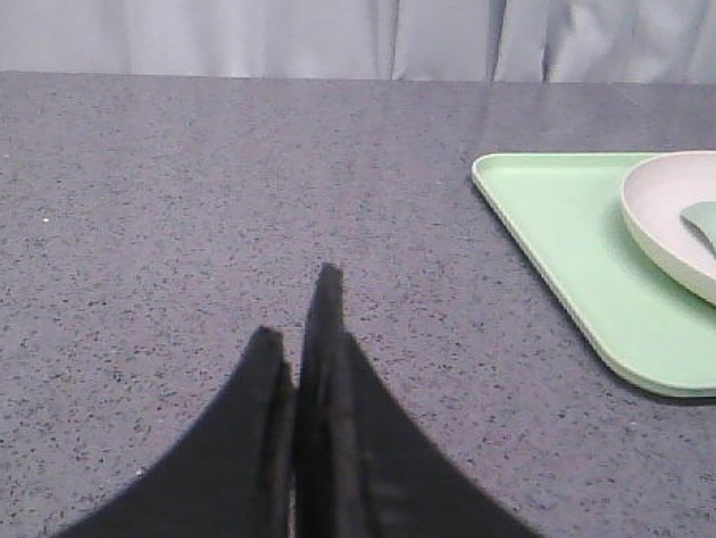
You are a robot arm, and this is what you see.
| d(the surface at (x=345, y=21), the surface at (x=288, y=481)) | 70.5 centimeters. |
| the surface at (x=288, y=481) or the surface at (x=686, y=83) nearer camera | The surface at (x=288, y=481). |
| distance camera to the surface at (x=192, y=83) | 72.8 centimeters. |
